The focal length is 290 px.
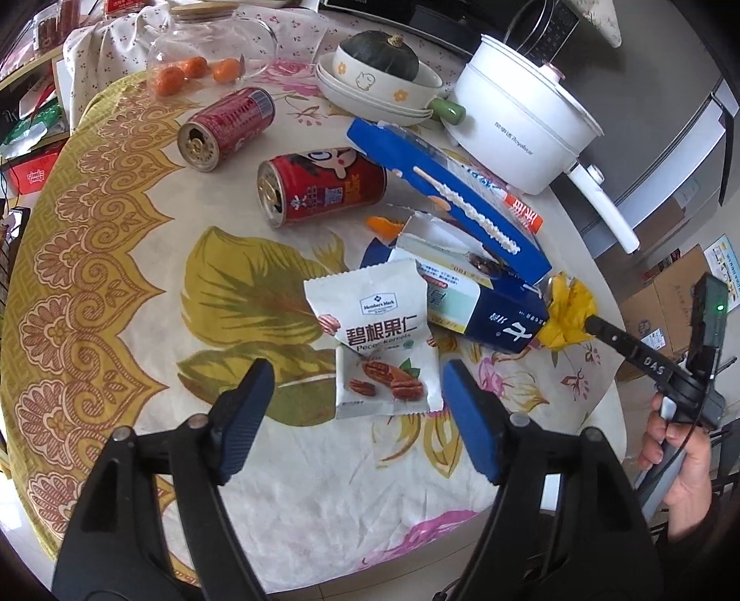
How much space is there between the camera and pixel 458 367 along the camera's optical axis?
10.3 centimetres

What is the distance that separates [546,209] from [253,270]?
1.524ft

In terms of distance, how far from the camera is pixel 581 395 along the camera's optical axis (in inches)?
8.75

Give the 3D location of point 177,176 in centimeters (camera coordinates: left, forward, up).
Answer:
(15.1, 19.1, 9.6)

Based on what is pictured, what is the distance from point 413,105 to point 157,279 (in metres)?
0.33

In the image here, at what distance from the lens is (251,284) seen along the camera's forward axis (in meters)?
0.17

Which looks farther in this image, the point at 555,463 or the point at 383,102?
the point at 383,102

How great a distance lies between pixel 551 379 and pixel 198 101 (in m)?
0.49

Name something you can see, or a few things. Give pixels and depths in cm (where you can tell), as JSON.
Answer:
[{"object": "dark green squash", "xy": [379, 53], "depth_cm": 24.5}, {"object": "white pecan snack bag", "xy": [384, 342], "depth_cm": 16.6}, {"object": "glass jar", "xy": [208, 46]}, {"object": "flowered tablecloth", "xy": [139, 296], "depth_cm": 14.1}]

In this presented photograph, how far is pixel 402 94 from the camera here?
27.5cm

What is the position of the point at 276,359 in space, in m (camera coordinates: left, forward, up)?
(0.047, 0.157, -0.040)

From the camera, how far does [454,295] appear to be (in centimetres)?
17.8

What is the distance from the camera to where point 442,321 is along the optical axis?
0.19 metres

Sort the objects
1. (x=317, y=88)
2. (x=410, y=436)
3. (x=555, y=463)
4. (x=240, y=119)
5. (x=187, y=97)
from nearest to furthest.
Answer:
(x=555, y=463) < (x=410, y=436) < (x=240, y=119) < (x=187, y=97) < (x=317, y=88)

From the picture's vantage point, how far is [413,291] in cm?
15.7

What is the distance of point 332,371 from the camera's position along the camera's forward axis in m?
0.17

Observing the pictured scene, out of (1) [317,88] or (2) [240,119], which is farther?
(1) [317,88]

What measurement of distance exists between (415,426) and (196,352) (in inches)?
5.54
